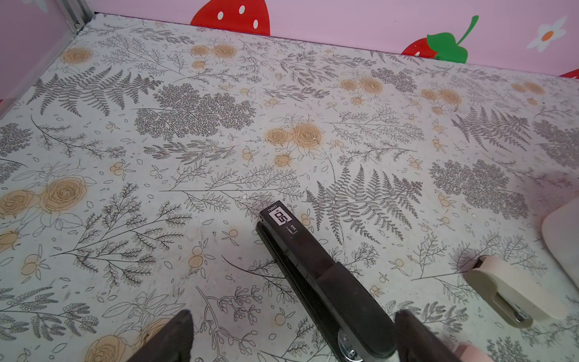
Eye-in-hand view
Input: If I'm looking through this camera, how far away is the table at 117,152?
1) 48.6 centimeters
2) 28.2 centimeters
3) 83.9 centimeters
Output: 2
Input: Could you work out the distance between the table at 117,152 and the spot at 218,71?
1) 18.9 centimeters
2) 69.5 centimeters
3) 36.3 centimeters
Output: 1
Input: So how far is the spot at 420,185 from the stapler at 318,280?
1) 172.7 centimeters
2) 20.6 centimeters
3) 85.0 centimeters
4) 41.8 centimeters
Output: 2
Input: Is the stapler at 318,280 nearer to the camera than the spot at 218,71, or the other way round?
1) the stapler at 318,280
2) the spot at 218,71
Output: 1
Input: Please compare the spot at 420,185 and the spot at 133,273 and say which is nearer to the camera.
1) the spot at 133,273
2) the spot at 420,185
Output: 1
Input: Depth reading at the spot at 361,200?
1) 18.1 centimeters
2) 27.8 centimeters
Output: 2
Input: Could you estimate how far the spot at 192,66 is from the camera?
1) 7.9 centimeters
2) 22.7 centimeters
3) 13.4 centimeters
4) 38.3 centimeters
Output: 4
Input: How far do you reckon the spot at 320,122 is from the spot at 133,273?
1) 59.6 centimeters
2) 27.9 centimeters
Output: 2
